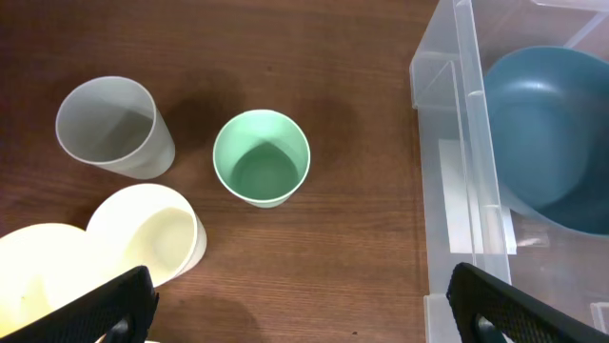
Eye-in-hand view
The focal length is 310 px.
pointing line of jaws within 45 mm of the mint cup -> No
Which way, and how far, should the hand shift sideways to be centered on the container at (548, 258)? -> 256 mm to the right
What advance is still needed to bring the fingertips level with the container? -> 178 mm
What depth would a depth sensor at the camera report for the mint cup? -> 315 mm
